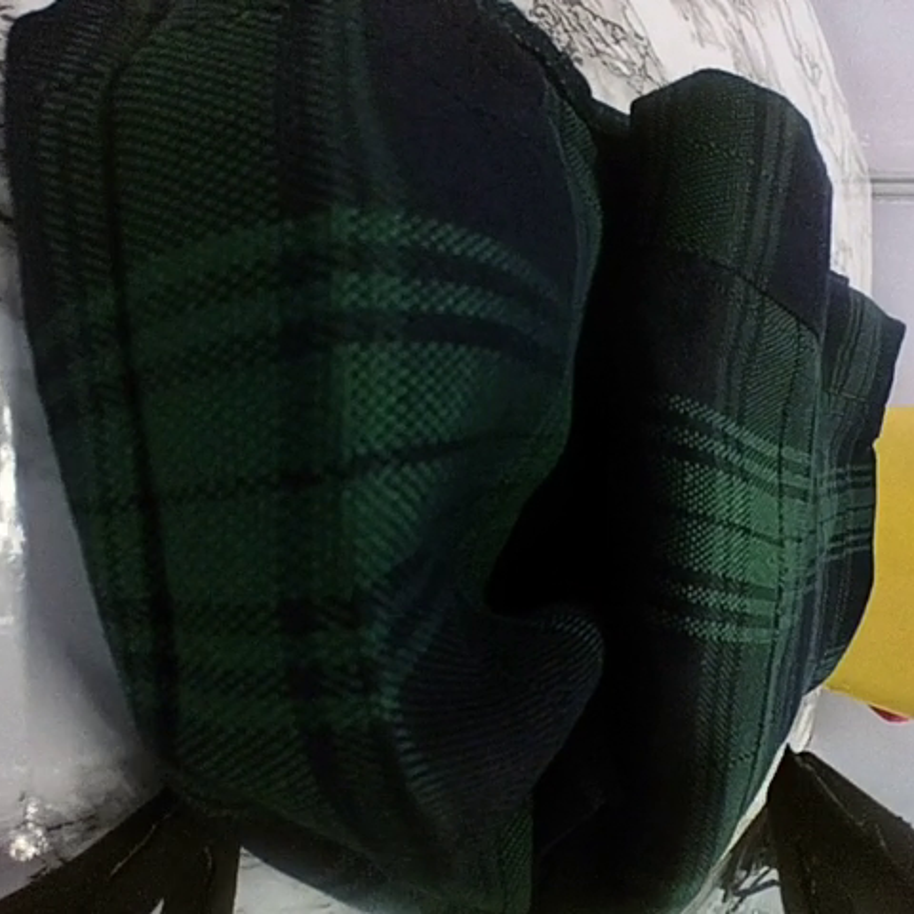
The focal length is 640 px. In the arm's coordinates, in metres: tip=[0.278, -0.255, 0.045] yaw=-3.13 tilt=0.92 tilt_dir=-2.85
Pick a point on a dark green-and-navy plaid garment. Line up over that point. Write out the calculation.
Dark green-and-navy plaid garment: pixel (376, 633)
Spot straight below the gripper: (347, 718)
Error right in the image ≈ -0.031 m (measured in the arm's xy plane; from this camera angle, the point appears right of the landing spot)
Error up in the image ≈ 0.047 m
Image right, in the arm's axes = (cos(yaw), sin(yaw)) = (cos(-3.13), sin(-3.13)) = (-1.000, -0.012)
Image up, in the arm's axes = (-sin(yaw), cos(yaw)) = (0.012, -1.000)
Move = error right * image right + error up * image up = -0.031 * (-1.000, -0.012) + 0.047 * (0.012, -1.000) = (0.032, -0.047) m
Goal = tip + move = (0.278, -0.255) + (0.032, -0.047) = (0.310, -0.302) m
Length of the move = sqrt(0.032^2 + (-0.047)^2) = 0.057 m
Lined up already (within 0.02 m)? 0.057 >= 0.02, so no
